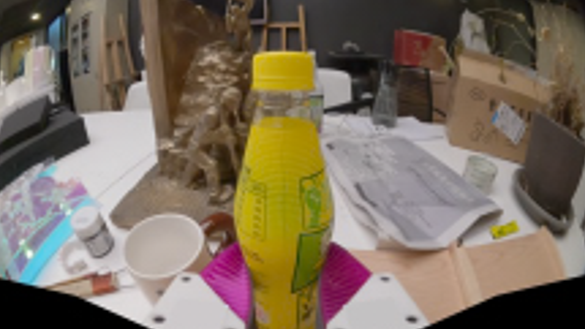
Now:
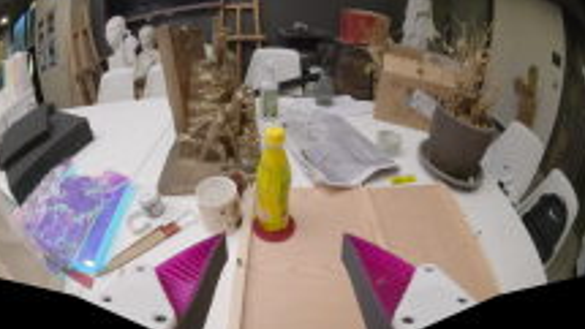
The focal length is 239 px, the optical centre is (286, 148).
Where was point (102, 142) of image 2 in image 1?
[93, 148]
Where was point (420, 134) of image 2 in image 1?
[508, 164]
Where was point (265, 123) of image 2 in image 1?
hidden
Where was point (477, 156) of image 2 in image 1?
[577, 183]
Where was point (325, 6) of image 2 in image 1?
[376, 28]
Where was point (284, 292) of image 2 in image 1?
out of view
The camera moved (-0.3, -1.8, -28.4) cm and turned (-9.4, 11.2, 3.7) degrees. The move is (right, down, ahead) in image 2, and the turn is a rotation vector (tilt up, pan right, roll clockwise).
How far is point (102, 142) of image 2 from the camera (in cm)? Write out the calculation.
In image 1: (93, 148)
Lens distortion: too large to triangulate
Depth by eye ≈ 73.5 cm
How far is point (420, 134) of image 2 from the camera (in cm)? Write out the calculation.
In image 1: (508, 164)
Lens distortion: too large to triangulate
Depth by eye ≈ 86.0 cm
